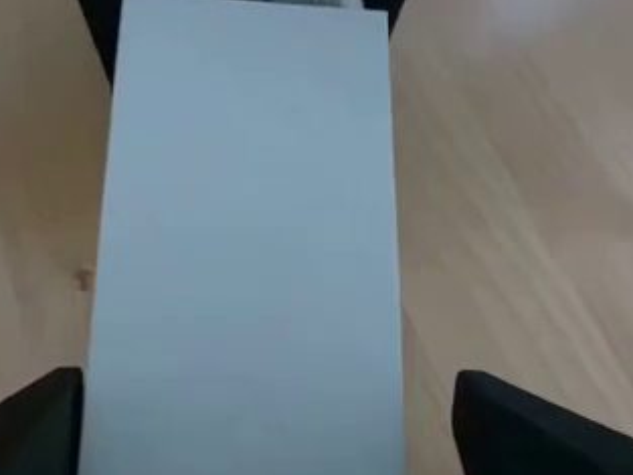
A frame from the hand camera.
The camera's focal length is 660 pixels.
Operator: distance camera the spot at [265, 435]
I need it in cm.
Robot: 10.1 cm.
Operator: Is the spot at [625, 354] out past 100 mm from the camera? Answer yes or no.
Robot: Yes.
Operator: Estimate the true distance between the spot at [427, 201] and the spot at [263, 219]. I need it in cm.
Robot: 8.0 cm.
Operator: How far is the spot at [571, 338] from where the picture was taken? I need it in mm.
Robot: 175 mm.
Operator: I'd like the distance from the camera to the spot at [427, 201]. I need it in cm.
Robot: 18.6 cm.
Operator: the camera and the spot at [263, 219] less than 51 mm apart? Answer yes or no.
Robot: No.
